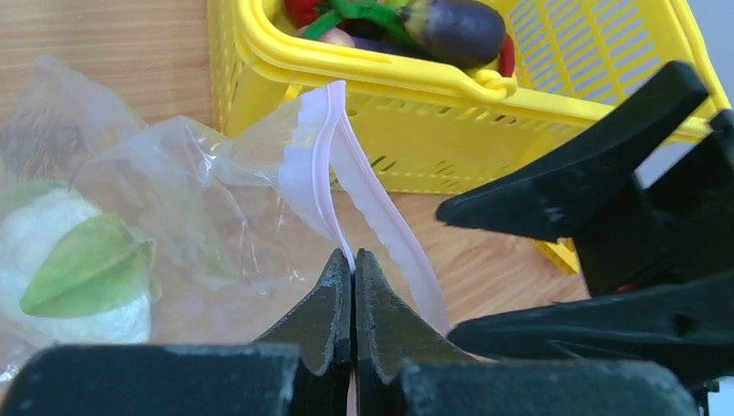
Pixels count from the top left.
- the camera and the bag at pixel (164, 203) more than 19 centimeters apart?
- yes
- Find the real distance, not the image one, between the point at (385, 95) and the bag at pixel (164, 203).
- about 17.4 centimeters
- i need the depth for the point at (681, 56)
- about 44.7 centimeters
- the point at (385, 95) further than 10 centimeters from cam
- yes
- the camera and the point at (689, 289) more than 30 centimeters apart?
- no
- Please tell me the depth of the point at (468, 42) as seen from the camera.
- about 50.1 centimeters
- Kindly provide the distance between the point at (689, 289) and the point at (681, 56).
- about 39.7 centimeters
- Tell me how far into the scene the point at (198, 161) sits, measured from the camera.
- about 33.2 centimeters
